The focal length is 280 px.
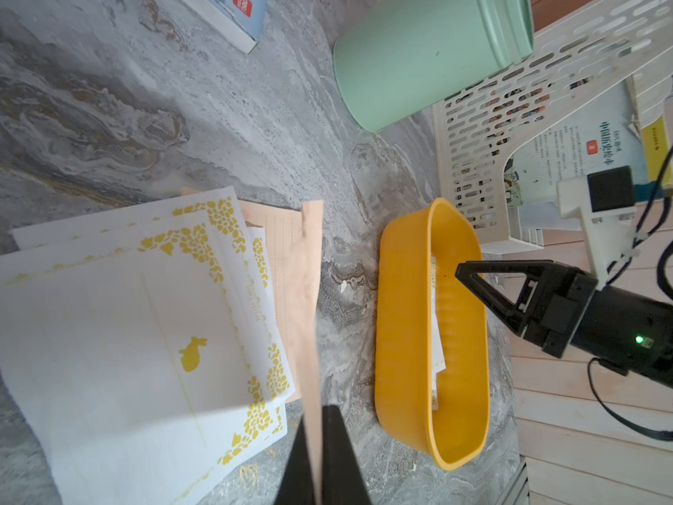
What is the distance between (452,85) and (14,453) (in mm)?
360

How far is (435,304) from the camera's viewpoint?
39.4 cm

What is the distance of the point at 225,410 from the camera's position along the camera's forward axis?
16.6 centimetres

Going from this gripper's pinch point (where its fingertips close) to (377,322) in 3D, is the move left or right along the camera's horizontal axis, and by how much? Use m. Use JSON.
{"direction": "right", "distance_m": 0.046}

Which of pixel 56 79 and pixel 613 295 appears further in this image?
pixel 613 295

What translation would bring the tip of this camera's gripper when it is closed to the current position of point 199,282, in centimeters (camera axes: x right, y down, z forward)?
(-7.5, -3.6, 6.6)

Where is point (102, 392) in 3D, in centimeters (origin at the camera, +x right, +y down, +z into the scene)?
(-11.1, 6.2, 12.6)

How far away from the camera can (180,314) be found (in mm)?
155

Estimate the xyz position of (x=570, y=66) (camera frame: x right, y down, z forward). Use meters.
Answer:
(0.290, -0.216, 0.374)

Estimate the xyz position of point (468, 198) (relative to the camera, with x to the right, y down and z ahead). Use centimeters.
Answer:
(19.9, -7.6, 44.2)

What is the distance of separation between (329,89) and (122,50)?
0.597ft

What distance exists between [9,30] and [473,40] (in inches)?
11.22

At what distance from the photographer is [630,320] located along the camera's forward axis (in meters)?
0.222

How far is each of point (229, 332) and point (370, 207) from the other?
201 millimetres

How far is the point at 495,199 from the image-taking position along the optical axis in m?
0.419

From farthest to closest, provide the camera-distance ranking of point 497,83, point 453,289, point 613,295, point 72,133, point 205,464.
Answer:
point 497,83
point 453,289
point 613,295
point 205,464
point 72,133

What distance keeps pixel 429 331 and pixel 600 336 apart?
12.6 cm

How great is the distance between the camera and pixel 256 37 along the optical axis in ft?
0.673

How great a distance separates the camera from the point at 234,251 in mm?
179

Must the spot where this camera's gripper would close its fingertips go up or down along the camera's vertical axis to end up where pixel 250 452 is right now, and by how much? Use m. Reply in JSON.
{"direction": "down", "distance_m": 0.067}

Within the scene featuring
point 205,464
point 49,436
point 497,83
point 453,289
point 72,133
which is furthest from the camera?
point 497,83

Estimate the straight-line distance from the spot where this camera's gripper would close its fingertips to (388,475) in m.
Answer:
0.254

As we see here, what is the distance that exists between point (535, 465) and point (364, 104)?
2.663 feet

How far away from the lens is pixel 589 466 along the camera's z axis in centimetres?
60.2

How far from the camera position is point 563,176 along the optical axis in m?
0.411

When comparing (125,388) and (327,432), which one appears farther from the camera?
(125,388)
